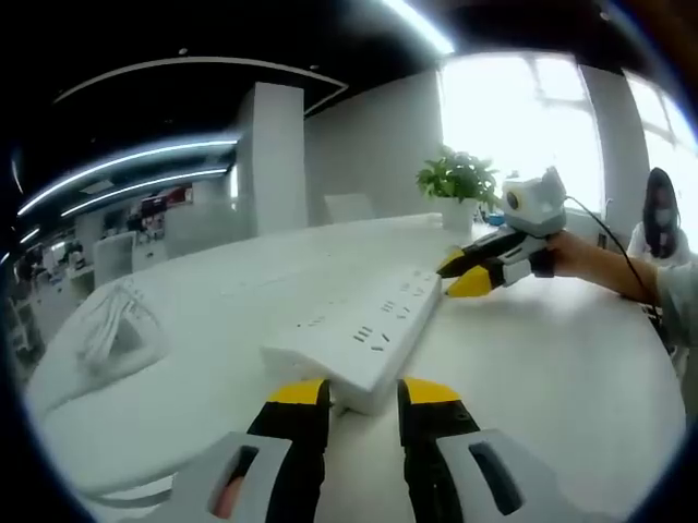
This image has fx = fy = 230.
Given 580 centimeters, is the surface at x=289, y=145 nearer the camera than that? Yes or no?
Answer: Yes
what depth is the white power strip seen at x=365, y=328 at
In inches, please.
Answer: Maybe 6.0 inches.
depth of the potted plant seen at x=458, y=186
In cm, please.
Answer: That's 79.6 centimeters.
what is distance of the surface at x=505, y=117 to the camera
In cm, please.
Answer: The surface at x=505, y=117 sits about 151.6 centimeters away.
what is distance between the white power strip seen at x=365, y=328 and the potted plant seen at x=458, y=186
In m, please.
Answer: Approximately 0.839 meters.
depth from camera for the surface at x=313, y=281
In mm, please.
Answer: The camera is 324 millimeters from the surface at x=313, y=281.
